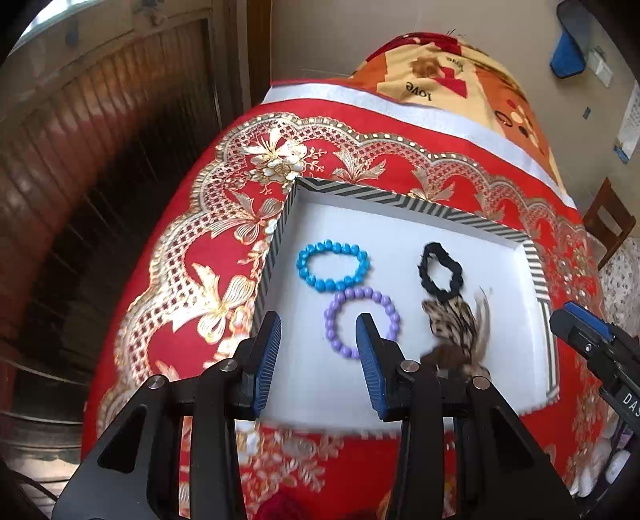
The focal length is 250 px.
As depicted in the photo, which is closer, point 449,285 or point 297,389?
point 297,389

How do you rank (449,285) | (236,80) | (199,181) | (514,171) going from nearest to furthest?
(449,285), (199,181), (514,171), (236,80)

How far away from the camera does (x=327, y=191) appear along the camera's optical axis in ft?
0.84

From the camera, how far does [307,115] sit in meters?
0.32

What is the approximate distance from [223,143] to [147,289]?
231 millimetres

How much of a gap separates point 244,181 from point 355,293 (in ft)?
0.64

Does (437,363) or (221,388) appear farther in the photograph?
(437,363)

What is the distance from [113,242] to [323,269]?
333 millimetres

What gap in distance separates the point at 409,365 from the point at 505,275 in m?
0.28

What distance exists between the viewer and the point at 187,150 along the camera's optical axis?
429 mm

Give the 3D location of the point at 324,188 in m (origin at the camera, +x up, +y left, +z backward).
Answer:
(0.078, -0.008, -0.254)

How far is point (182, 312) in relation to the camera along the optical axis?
20.3 centimetres

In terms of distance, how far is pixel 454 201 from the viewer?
30.5cm

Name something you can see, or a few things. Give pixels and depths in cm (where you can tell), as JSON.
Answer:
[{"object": "white tray", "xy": [404, 223], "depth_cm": 27.4}, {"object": "blue bracelet", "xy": [332, 267]}]

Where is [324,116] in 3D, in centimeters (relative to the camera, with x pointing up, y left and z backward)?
(21.6, -1.1, -32.0)

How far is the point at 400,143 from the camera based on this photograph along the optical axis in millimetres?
316

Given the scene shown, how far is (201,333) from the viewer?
7.71 inches

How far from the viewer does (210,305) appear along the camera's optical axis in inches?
8.26
